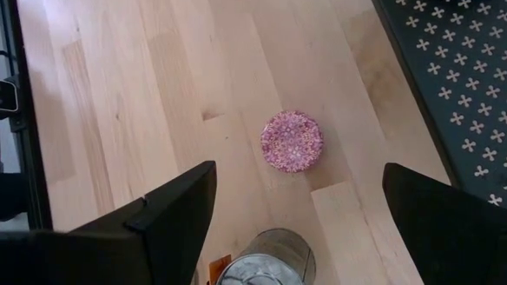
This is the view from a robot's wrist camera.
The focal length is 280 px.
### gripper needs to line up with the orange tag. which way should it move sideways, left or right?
left

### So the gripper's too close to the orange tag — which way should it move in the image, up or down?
up

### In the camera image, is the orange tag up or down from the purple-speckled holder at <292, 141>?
down

